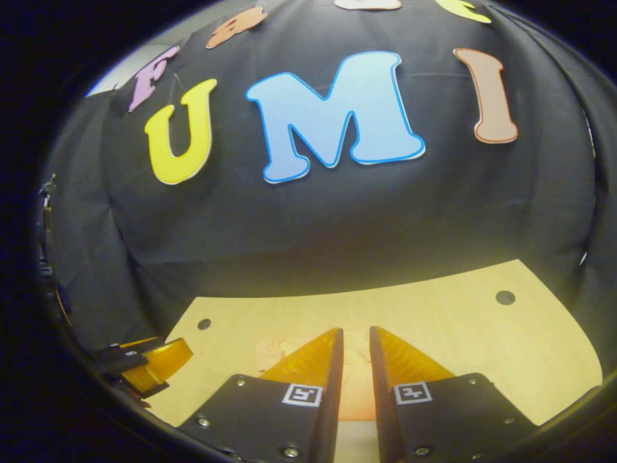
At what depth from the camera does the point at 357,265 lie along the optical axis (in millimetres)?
563

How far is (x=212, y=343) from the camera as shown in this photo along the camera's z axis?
0.53 metres

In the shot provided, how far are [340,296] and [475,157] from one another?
57.9 cm

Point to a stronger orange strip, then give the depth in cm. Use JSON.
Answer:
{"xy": [355, 399], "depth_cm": 27.8}

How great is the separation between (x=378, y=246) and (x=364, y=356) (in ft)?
1.01

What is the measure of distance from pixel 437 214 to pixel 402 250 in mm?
141

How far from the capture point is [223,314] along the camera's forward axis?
67.4 cm

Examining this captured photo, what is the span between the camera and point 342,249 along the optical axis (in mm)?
552

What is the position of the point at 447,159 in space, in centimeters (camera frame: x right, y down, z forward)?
(31.3, -19.9, 39.5)

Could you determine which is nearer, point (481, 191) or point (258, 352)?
point (481, 191)

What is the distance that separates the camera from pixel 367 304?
21.42 inches

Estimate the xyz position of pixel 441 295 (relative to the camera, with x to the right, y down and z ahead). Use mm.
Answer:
(352, 200, 471)

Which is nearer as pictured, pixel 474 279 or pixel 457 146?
pixel 457 146

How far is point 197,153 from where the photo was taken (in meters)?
0.54

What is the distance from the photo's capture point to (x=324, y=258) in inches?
22.73

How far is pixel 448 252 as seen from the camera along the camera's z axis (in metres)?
0.48

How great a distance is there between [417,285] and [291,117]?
624 millimetres

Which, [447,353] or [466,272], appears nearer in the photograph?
[447,353]
